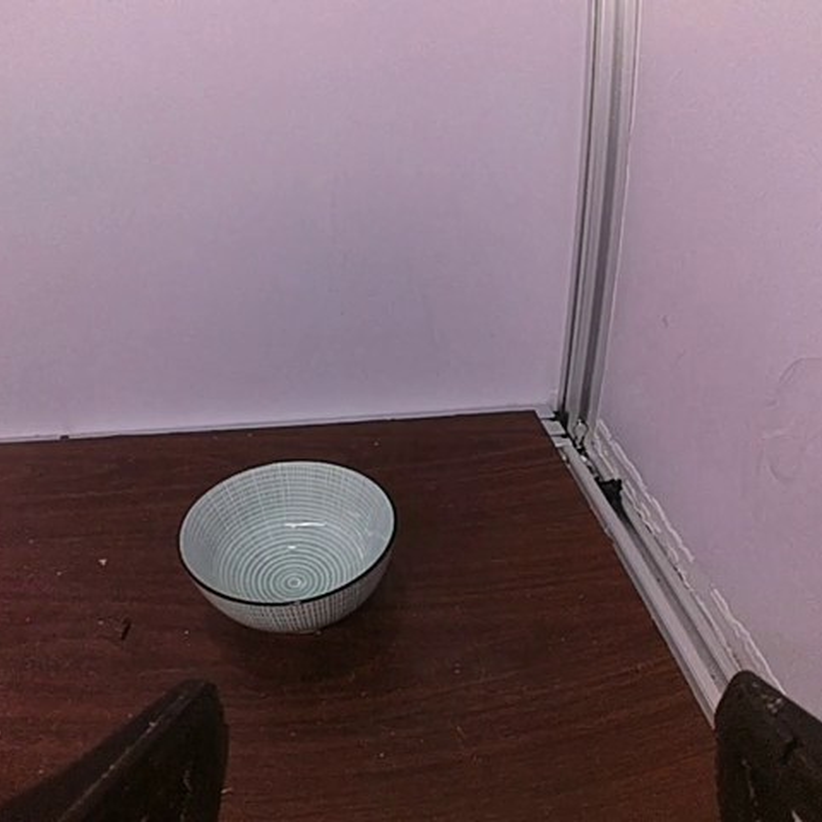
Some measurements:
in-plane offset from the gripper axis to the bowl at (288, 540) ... 10 cm left and 11 cm down
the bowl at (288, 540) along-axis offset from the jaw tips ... 19 cm
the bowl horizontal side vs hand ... Left
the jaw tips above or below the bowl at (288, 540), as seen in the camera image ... Below
